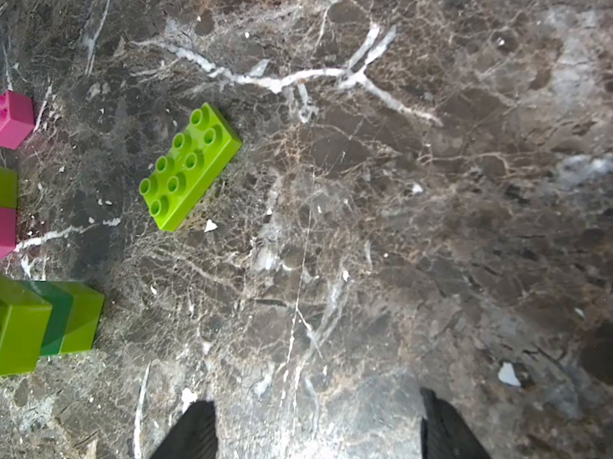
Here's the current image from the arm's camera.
Reading this image like a line of Arabic text, which would you reach first, the green toy block at column 209, row 143 or the pink brick at column 9, row 113?
The green toy block
To push the green toy block at column 209, row 143 closer to the pink brick at column 9, row 113, which way in the camera image should the gripper shove it, right or left?
Left
